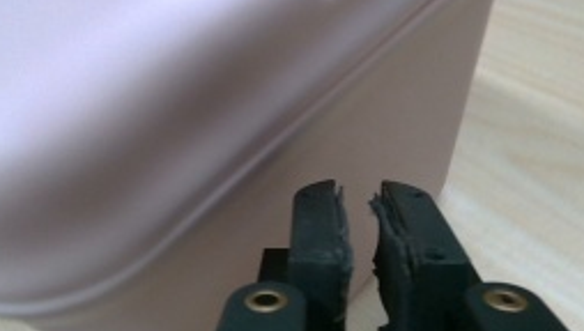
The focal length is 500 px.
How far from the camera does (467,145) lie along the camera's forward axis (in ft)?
0.79

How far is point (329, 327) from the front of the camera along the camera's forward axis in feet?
0.25

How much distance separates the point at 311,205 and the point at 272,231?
2.3 cm

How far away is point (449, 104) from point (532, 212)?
8.0cm

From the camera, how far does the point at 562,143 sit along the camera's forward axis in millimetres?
237

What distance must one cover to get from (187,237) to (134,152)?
0.79 inches

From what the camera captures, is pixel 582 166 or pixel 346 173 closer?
pixel 346 173

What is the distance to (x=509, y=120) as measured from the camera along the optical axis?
24.9 cm

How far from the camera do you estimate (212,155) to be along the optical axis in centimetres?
7.7

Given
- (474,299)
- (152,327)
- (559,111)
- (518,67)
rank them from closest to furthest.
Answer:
1. (474,299)
2. (152,327)
3. (559,111)
4. (518,67)

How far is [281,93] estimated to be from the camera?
8.1 cm

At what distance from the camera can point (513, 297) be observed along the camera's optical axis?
0.07 meters

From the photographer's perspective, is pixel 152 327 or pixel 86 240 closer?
pixel 86 240

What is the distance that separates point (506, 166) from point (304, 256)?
0.19 m

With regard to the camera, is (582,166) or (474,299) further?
(582,166)

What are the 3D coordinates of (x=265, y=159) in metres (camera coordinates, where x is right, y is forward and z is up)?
(-0.004, 0.086, 0.001)

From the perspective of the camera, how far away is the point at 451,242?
0.08 meters

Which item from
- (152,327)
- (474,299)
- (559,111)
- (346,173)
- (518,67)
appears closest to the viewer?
(474,299)

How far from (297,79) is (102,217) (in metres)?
0.04

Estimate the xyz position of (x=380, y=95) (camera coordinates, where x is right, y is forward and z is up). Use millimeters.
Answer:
(20, 110, 15)

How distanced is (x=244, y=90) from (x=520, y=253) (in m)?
0.17

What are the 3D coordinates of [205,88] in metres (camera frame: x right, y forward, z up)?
(-0.012, 0.072, 0.011)

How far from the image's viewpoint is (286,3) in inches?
2.92
